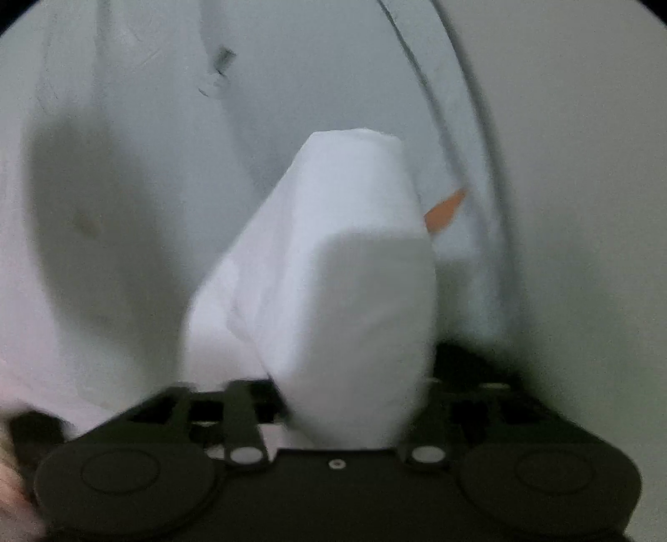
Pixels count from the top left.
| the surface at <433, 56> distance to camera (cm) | 21.3 |
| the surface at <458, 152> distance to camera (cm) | 27.0 |
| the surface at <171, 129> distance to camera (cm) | 27.5 |
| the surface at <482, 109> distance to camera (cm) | 20.3 |
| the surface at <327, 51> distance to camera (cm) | 24.3 |
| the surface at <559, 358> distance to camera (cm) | 22.8 |
